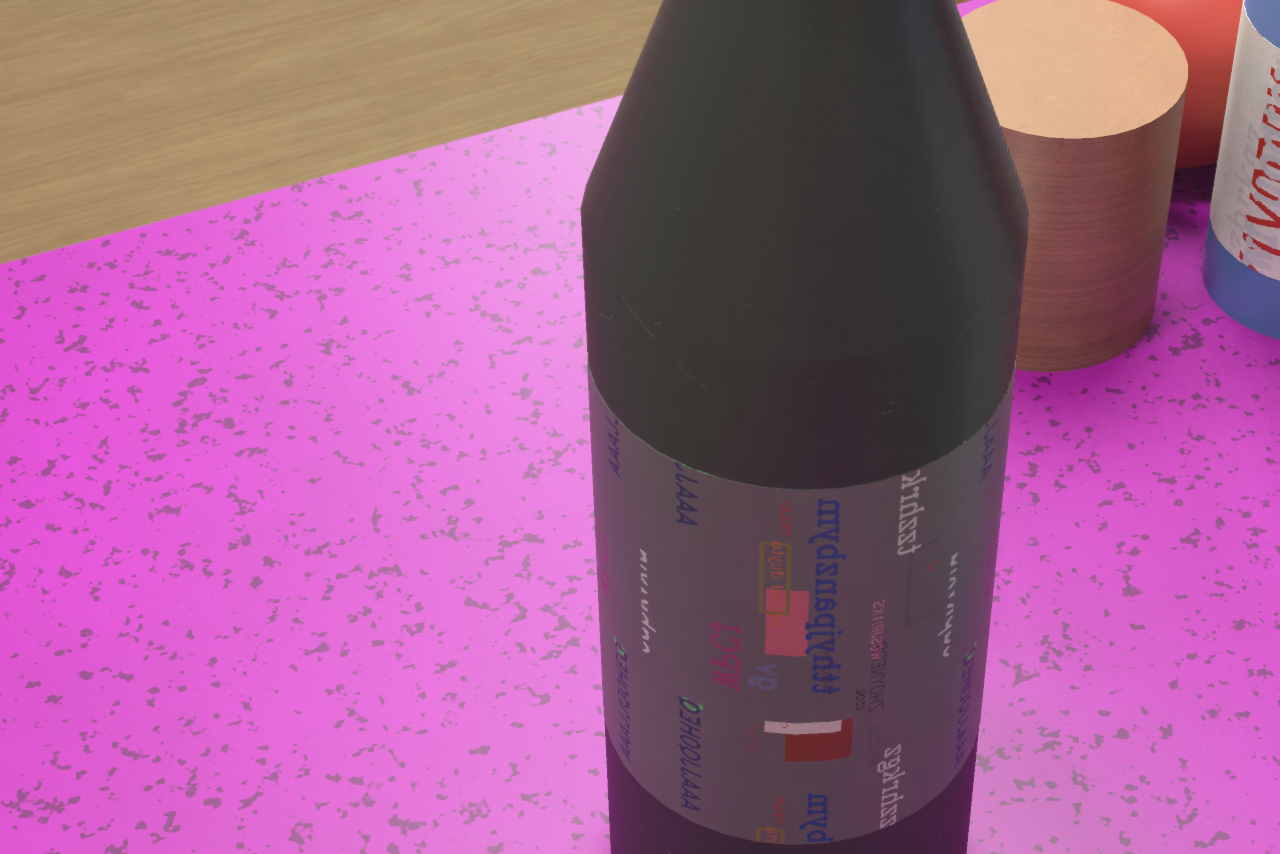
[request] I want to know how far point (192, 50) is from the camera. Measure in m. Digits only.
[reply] 2.125
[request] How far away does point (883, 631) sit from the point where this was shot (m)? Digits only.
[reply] 0.374
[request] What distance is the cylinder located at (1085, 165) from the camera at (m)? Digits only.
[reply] 0.503
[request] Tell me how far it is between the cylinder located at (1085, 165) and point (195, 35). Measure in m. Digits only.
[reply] 1.715
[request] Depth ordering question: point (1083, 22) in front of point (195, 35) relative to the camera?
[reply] Yes
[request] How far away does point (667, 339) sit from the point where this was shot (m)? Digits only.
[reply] 0.343
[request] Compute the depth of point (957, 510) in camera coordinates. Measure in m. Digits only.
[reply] 0.366
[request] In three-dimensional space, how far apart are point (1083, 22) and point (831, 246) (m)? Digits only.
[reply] 0.214
